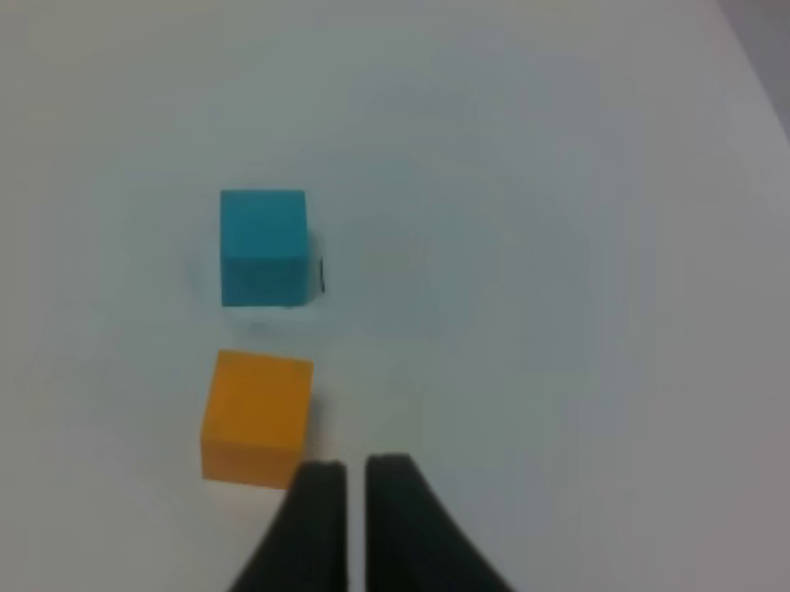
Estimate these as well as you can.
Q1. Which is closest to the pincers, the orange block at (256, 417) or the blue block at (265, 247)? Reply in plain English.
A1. For the orange block at (256, 417) versus the blue block at (265, 247), the item nearer the tool tip is the orange block.

